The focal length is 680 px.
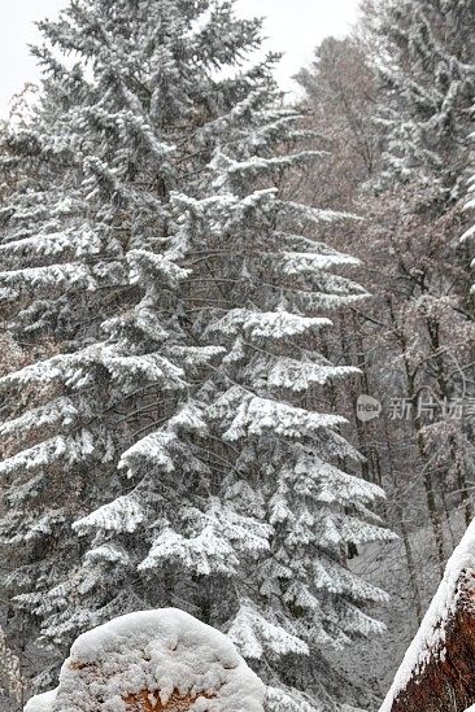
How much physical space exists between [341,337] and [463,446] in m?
5.30

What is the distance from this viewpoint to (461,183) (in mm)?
12997

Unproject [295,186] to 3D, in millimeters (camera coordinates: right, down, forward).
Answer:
(1258, -3707, 15398)

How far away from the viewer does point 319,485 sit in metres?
9.65

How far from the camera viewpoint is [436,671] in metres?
1.46

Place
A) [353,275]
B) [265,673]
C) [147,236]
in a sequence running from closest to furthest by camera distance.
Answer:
[265,673]
[147,236]
[353,275]

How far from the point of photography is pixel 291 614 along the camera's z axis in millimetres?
9354

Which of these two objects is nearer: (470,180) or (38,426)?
(38,426)

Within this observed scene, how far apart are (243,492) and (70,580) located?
104 inches

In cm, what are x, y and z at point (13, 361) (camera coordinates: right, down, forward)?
(-314, 8, 951)

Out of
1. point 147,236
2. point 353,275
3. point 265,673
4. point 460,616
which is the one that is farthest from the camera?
point 353,275

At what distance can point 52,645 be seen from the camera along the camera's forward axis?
8.95 metres

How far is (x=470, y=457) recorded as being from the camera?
12.5 metres

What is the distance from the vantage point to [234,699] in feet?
4.32

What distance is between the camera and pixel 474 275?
13517mm

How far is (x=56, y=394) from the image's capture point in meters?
10.0

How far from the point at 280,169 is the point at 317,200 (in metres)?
5.22

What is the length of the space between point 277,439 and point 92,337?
330 cm

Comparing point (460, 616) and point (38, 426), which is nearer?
point (460, 616)

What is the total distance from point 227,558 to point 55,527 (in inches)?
119

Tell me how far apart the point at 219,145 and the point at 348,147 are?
728 centimetres

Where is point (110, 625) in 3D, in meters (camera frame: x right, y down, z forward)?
(-0.27, 0.57, 1.39)

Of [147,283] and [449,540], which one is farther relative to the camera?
[449,540]
